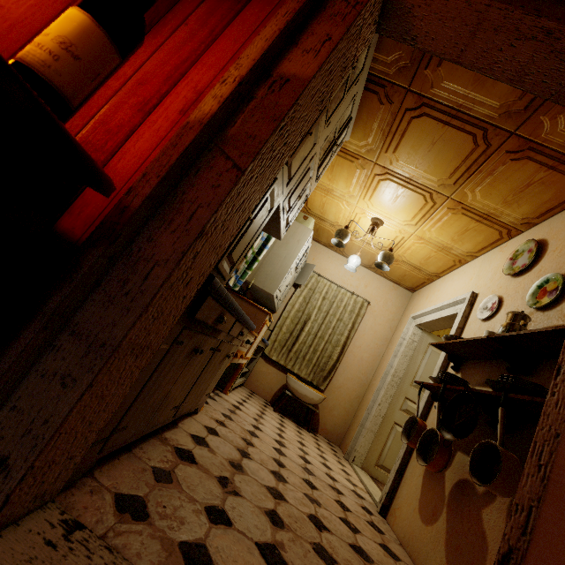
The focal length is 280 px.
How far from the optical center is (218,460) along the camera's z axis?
1.67 metres

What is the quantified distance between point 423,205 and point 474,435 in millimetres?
2280

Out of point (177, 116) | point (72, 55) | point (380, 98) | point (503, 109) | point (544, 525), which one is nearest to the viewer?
point (72, 55)

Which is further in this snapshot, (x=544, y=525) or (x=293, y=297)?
(x=293, y=297)

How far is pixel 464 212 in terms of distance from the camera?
9.64 feet

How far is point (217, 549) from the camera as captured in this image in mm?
1015

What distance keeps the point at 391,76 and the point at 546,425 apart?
95.4 inches

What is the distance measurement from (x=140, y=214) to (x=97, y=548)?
2.89ft

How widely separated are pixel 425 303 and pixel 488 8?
3772 mm

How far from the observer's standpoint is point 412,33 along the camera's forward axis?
47.4 inches

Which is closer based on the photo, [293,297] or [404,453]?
[404,453]

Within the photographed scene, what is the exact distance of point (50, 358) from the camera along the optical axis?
0.68 m

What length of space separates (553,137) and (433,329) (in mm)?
2616

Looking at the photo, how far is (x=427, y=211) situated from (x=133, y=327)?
3.34 m

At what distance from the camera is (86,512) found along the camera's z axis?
853 mm

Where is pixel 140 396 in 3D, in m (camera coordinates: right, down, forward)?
(-0.51, 0.42, 1.03)

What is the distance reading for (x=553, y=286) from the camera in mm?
2006

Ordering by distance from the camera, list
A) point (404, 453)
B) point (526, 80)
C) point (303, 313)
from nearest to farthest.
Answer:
point (526, 80) < point (404, 453) < point (303, 313)

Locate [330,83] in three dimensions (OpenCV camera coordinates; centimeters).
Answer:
(19, -77, 109)

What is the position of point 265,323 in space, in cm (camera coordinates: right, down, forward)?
(-19, 46, 313)

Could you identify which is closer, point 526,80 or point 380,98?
point 526,80

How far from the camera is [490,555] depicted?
1.46 metres

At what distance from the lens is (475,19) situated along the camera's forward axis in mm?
1067
